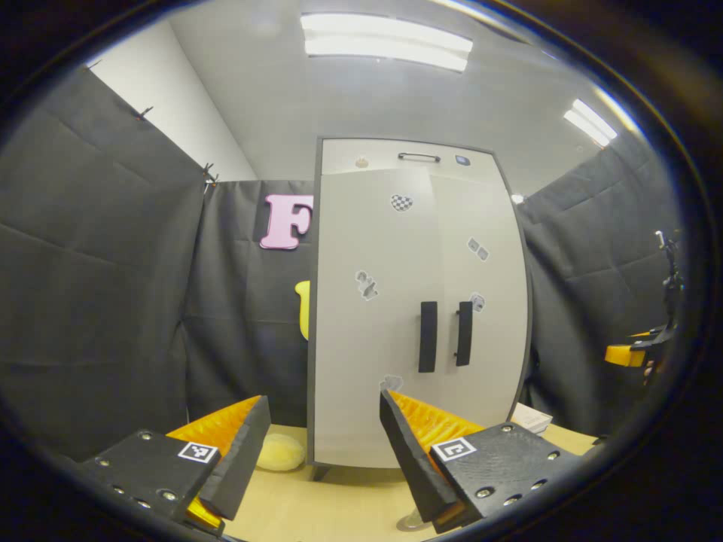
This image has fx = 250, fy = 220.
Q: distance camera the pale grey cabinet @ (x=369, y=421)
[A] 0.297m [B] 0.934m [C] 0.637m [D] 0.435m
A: [D] 0.435m
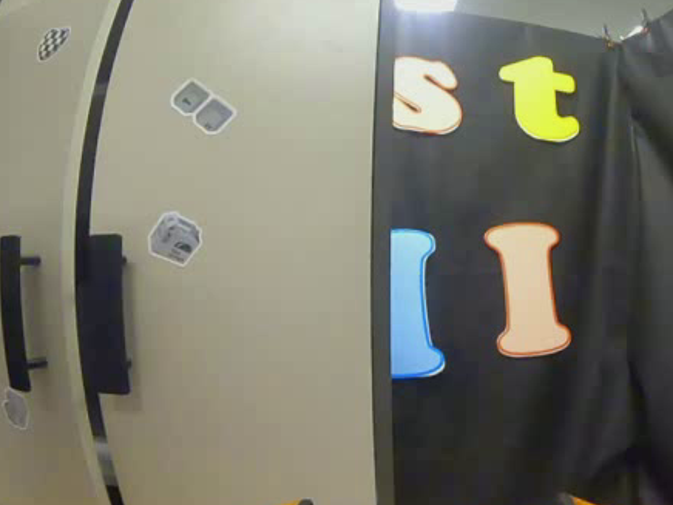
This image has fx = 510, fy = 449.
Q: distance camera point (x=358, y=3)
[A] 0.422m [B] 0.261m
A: [A] 0.422m
